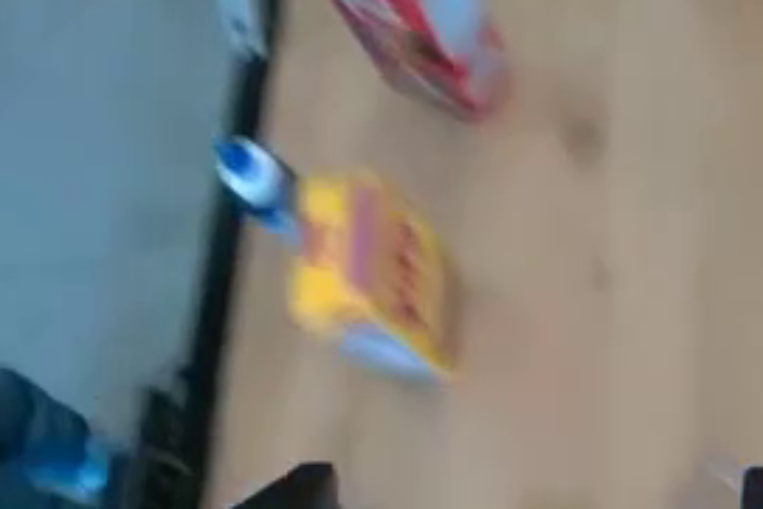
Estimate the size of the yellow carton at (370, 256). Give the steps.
Physical span ≈ 9.6 cm
Opposite edges: (370, 175), (370, 361)
Span in pixels = 361 - 175 = 186 px
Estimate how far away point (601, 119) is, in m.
0.55
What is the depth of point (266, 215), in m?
0.51
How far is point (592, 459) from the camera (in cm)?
48.5
